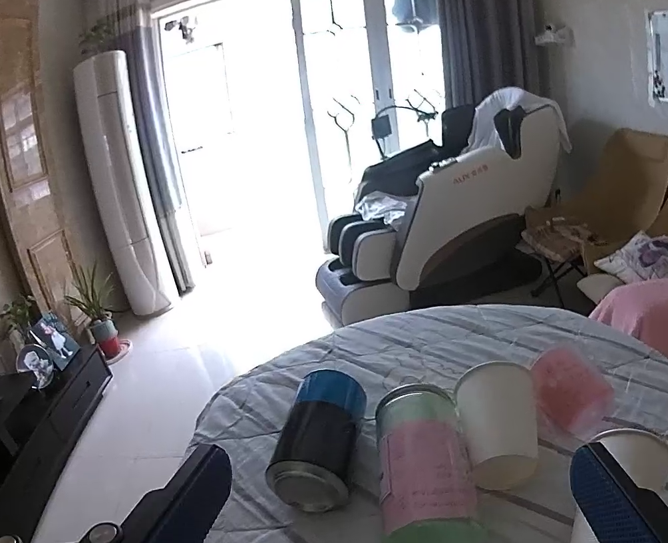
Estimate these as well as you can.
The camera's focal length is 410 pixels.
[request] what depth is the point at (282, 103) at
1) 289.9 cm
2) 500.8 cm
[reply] 1
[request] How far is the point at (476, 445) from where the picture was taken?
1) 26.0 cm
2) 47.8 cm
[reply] 1
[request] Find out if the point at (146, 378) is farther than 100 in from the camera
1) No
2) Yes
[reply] 1
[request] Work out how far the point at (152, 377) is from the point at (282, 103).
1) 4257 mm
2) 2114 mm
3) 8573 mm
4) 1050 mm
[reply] 2
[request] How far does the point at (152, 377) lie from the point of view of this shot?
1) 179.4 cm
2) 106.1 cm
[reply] 1
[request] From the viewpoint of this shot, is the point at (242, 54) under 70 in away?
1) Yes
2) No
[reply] 2
